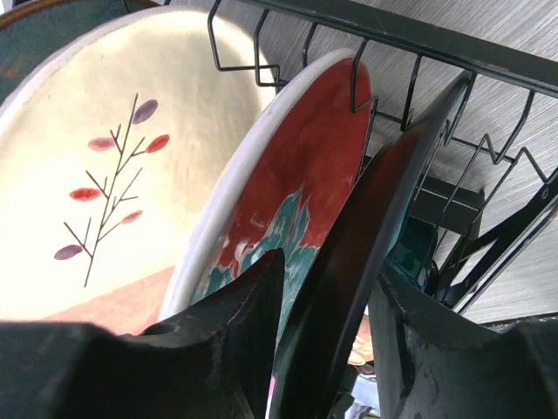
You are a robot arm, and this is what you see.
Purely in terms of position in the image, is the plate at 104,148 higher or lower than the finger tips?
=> Higher.
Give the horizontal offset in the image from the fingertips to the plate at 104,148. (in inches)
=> 3.6 inches to the left.
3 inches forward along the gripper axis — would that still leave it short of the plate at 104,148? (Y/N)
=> N.
